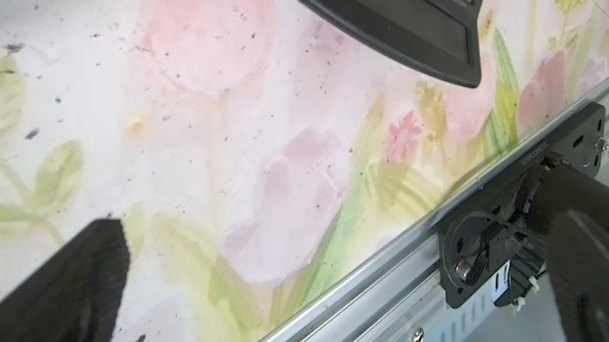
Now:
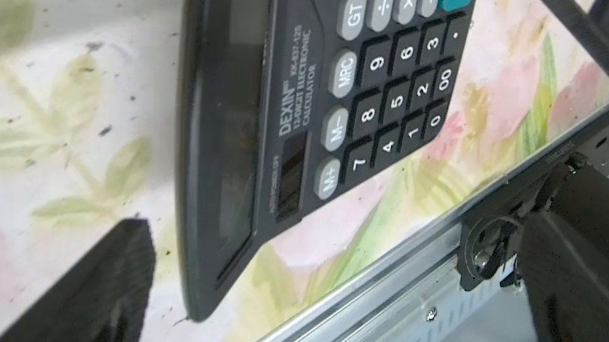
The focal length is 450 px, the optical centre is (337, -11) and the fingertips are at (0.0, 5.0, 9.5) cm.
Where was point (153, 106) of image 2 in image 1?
[80, 108]
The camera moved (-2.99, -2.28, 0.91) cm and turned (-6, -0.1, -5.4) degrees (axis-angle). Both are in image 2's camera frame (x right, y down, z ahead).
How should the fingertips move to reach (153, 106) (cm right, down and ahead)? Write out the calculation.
In image 1: (80, 108)
Lens distortion: small
Without the rotation = (80, 108) rotated by (6, 0.1, 5.4) degrees = (78, 35)
Shift in x = 78 - 153 = -75 px
Pixels from centre = 78 - 337 = -259 px
Depth = (focal length * move right - pixels from centre * move ahead) / shift = (450 * (-2.99) - (-259) * 0.91) / (-75) = (-1345.5 - (-235.69)) / (-75) = -1109.81 / (-75) = 14.8 cm
Right of the camera: about -6.1 cm
Down from the camera: about 3.6 cm
Offset = (right, down, depth) - fingertips = (-6.1, 3.6, 14.8) - (0.0, 5.0, 9.5) = (-6.1, -1.4, 5.3) cm
Would closing now pinch that exact spot? no
